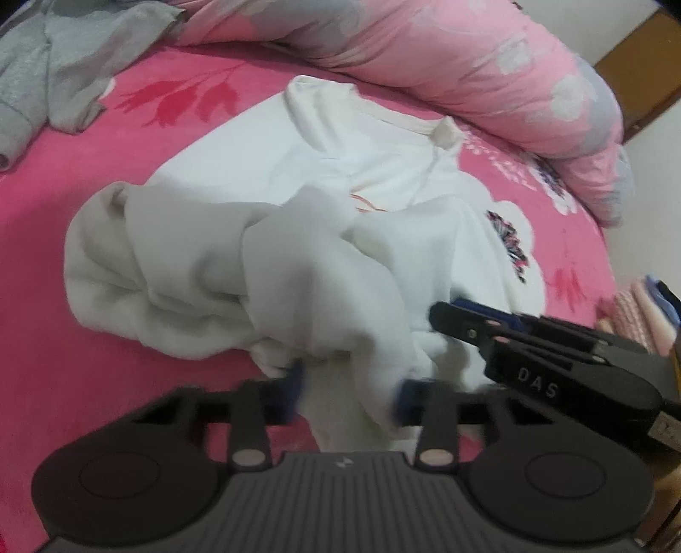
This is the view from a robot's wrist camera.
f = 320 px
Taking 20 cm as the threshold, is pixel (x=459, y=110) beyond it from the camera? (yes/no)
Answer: yes
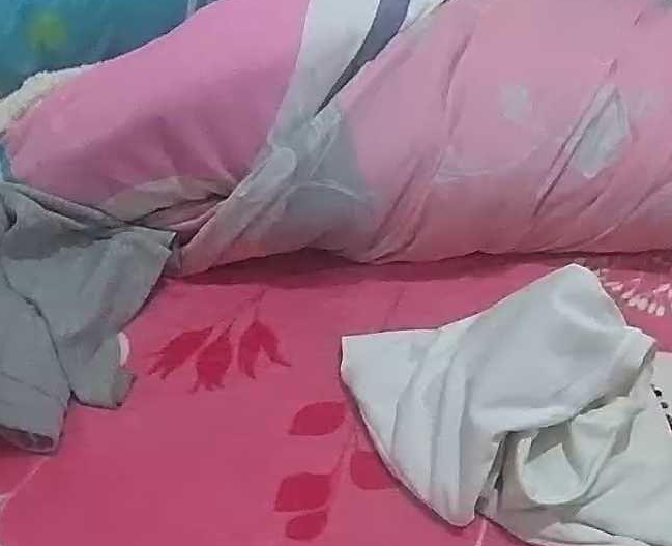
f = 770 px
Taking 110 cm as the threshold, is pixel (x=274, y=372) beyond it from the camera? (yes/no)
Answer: no
